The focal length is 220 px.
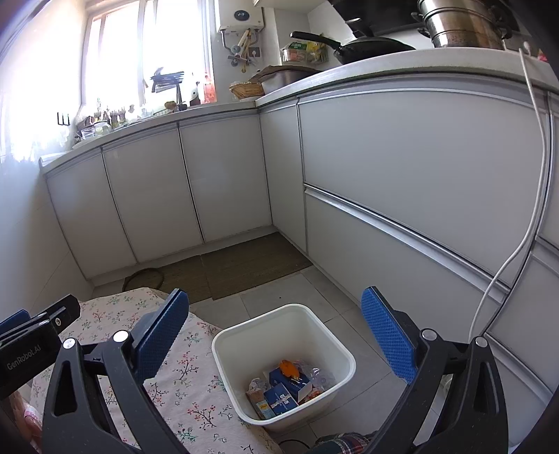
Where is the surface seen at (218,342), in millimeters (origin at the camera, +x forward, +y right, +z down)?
(386, -114, 227)

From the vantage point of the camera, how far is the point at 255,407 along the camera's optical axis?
0.373 meters

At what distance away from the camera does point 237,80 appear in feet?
4.208

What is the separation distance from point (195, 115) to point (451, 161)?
3.181 feet

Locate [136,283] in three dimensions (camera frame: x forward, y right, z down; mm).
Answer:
(970, -748, 284)

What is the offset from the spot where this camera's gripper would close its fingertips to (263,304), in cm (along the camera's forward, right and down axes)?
(68.0, -4.5, 25.2)

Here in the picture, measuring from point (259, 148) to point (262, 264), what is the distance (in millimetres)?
580

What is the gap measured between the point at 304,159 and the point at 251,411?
0.776 meters

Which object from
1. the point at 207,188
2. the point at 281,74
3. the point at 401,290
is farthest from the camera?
the point at 207,188

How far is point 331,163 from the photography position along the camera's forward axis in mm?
595

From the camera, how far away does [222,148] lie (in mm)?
965

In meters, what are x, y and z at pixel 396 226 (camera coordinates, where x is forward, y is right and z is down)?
(0.428, 0.272, -0.010)

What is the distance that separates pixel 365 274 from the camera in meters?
0.584

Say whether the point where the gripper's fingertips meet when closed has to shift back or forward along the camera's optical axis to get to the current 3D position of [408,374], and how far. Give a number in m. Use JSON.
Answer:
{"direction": "back", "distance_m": 0.074}

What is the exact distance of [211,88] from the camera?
1.265 m

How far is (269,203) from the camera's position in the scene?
1186 mm

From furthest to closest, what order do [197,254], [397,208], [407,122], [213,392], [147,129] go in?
[197,254] > [147,129] > [397,208] > [407,122] > [213,392]

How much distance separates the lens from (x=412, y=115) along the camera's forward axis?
0.304 meters

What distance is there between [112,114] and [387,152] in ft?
5.551

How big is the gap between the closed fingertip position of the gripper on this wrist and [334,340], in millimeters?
306

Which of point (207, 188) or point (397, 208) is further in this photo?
point (207, 188)

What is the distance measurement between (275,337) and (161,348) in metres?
0.437

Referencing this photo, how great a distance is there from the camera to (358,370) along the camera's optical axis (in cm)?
50.3

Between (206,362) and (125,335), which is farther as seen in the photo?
(206,362)

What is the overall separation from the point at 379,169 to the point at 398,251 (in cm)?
19.3

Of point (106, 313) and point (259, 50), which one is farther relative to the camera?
point (259, 50)

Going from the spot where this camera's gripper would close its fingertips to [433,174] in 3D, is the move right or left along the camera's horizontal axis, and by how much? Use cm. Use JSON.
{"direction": "right", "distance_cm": 29.1}
